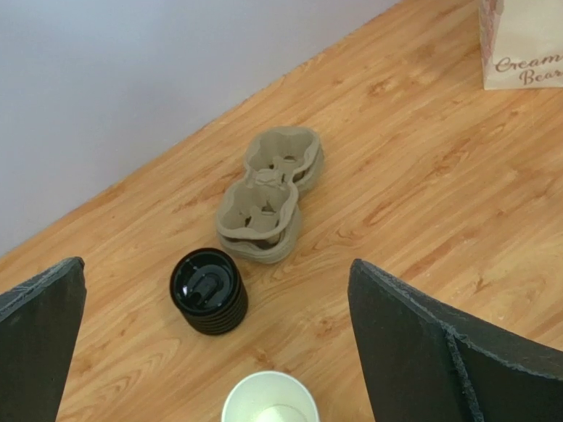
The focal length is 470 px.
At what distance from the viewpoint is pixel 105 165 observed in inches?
30.59

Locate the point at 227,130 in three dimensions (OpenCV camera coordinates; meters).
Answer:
(-0.098, -0.144, 0.838)

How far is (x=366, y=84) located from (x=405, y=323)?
2.573 ft

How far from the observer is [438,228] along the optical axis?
67.2cm

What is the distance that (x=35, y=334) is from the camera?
0.102 m

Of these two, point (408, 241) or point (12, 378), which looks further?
point (408, 241)

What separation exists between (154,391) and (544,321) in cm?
48.1

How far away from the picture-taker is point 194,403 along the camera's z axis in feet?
1.919

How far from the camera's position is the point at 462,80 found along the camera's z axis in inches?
31.93

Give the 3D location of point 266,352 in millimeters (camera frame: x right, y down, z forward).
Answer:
(-21, 182, 610)

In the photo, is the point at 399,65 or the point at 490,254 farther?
the point at 399,65

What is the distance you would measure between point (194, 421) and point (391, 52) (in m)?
0.694

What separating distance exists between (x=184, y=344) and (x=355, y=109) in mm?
473

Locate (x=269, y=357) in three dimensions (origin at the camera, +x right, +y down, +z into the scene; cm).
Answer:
(-1.7, 18.7, 60.5)

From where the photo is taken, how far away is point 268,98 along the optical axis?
0.865 m

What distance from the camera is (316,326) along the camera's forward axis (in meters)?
0.619

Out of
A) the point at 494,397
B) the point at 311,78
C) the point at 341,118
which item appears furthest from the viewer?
the point at 311,78

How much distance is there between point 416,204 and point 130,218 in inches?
17.57

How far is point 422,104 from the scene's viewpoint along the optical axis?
0.798 metres

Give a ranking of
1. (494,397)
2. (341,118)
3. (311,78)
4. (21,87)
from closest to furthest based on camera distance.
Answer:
(494,397) < (21,87) < (341,118) < (311,78)

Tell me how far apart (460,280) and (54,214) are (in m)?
0.641

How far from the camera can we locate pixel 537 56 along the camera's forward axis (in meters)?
0.730

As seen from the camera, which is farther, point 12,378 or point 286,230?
point 286,230
